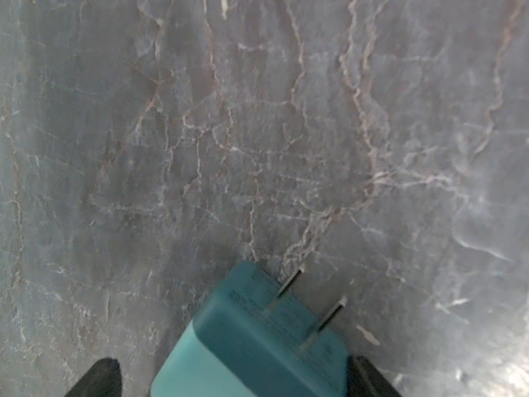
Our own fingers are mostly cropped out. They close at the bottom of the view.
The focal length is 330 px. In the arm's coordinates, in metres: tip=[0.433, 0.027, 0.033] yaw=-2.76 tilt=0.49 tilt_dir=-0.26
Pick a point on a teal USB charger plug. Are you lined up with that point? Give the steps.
Teal USB charger plug: at (250, 382)
Going straight down, the gripper lands at: (230, 381)
Gap right in the picture ≈ 0.008 m
Gap up in the picture ≈ 0.007 m
Picture right, in the arm's axes = (cos(yaw), sin(yaw)) = (cos(-2.76), sin(-2.76)) = (-0.928, -0.372)
Picture up, in the arm's axes = (-sin(yaw), cos(yaw)) = (0.372, -0.928)
Move = gap right · picture right + gap up · picture up = 0.008 · (-0.928, -0.372) + 0.007 · (0.372, -0.928) = (-0.005, -0.009) m
Goal = tip + move = (0.433, 0.027) + (-0.005, -0.009) = (0.428, 0.018) m
Length of the move = √((-0.005)² + (-0.009)²) = 0.010 m
Lined up (within 0.02 m)? 0.010 < 0.02, so yes
